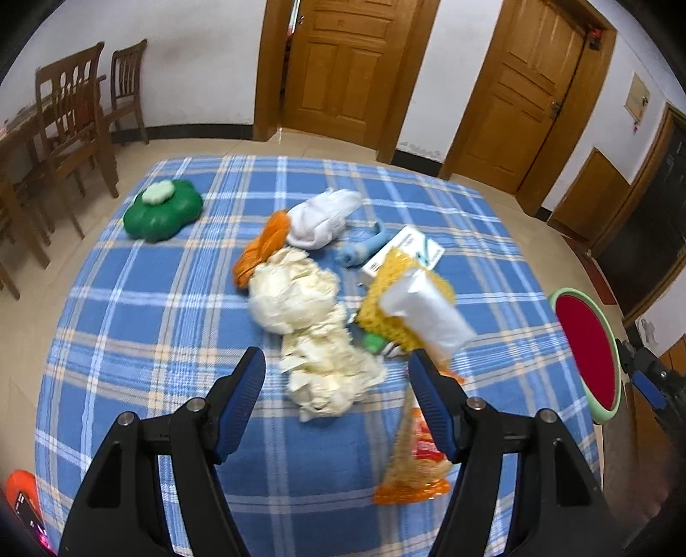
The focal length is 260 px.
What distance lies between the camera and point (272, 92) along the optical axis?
141.7 cm

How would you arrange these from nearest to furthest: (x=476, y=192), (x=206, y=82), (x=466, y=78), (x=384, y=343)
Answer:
(x=384, y=343)
(x=476, y=192)
(x=466, y=78)
(x=206, y=82)

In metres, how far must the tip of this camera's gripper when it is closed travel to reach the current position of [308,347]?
0.029

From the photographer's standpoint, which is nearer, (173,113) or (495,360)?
(495,360)

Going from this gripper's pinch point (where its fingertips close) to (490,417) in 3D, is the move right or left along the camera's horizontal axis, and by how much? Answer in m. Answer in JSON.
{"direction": "right", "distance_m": 0.047}

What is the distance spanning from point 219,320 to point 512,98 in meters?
2.226

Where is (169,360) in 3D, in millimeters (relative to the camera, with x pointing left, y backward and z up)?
(125, -158, -56)

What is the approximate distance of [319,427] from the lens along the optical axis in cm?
15.3

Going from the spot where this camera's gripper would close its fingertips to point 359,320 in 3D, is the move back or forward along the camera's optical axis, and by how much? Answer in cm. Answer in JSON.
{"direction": "forward", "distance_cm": 4.7}

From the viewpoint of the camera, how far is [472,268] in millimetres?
275

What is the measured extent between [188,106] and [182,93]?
0.126m

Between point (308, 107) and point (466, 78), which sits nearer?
point (466, 78)

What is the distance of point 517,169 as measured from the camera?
1.727 meters

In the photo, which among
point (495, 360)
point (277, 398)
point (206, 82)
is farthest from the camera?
point (206, 82)

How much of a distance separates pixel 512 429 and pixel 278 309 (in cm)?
12.7

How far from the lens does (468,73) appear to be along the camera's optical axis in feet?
3.504

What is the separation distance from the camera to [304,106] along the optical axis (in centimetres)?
164.7

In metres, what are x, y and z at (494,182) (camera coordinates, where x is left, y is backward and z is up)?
(-1.324, -1.858, 0.868)

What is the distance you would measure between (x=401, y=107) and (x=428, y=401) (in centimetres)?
173.6

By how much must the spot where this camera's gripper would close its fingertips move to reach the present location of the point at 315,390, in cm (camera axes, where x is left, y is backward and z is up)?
(1.3, -0.5, -2.4)

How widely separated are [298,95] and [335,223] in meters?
1.935

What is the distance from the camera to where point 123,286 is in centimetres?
18.3

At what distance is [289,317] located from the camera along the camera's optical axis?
0.148 m

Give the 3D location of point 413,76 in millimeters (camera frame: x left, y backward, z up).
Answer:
(-437, -1168, 1239)

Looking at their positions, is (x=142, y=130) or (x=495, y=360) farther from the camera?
(x=142, y=130)

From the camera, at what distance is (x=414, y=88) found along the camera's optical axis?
4.035 feet

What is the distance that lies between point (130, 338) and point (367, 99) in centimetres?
193.8
